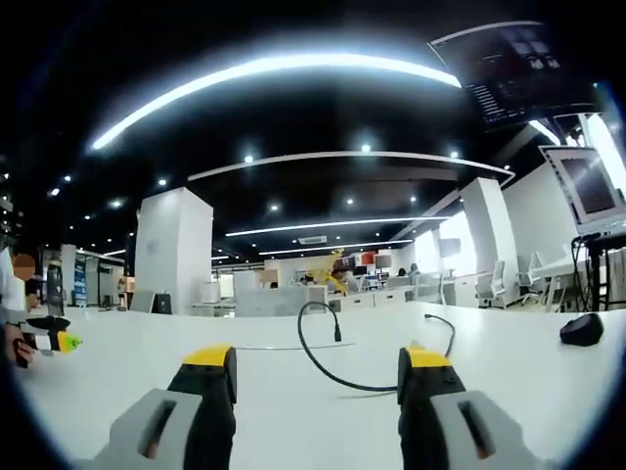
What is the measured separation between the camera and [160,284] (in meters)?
2.37

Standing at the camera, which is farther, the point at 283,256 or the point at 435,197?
the point at 283,256

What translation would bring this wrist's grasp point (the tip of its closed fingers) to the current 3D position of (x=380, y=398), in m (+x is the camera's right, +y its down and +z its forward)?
(0.069, 0.127, 0.069)

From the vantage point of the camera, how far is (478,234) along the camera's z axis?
3228 mm

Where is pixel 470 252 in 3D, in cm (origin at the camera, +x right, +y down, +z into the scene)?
(439.6, 7.9, 465.5)

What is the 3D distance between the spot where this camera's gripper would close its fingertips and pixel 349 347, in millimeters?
358

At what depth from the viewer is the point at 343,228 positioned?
541.5cm

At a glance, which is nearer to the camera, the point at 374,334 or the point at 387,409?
the point at 387,409

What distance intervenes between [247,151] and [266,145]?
12.53 inches

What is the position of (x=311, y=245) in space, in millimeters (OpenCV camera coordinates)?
(-103, -106, 5525)

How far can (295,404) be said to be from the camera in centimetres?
20.3

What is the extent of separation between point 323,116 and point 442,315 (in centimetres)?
254.6

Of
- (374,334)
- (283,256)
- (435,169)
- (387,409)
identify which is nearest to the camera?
(387,409)

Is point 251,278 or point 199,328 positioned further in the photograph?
point 251,278

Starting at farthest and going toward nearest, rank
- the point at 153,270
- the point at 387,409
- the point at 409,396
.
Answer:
the point at 153,270 → the point at 387,409 → the point at 409,396

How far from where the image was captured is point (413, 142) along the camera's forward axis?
264.4cm

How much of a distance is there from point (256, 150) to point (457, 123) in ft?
10.00

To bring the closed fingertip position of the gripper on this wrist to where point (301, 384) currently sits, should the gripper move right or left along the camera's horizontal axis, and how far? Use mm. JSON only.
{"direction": "left", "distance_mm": 32}

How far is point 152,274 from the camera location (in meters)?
2.40

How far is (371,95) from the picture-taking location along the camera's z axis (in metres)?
1.86

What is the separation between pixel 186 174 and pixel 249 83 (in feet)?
6.49

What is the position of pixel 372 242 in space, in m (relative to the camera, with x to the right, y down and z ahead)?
(1.564, -0.191, 5.566)

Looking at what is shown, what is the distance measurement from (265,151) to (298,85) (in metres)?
1.27

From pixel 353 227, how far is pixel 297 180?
7.499 ft

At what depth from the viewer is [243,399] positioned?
208 millimetres

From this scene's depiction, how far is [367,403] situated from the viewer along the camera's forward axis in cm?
18.9

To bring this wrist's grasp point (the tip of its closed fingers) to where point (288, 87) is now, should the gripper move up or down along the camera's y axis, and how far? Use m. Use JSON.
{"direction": "up", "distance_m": 1.825}
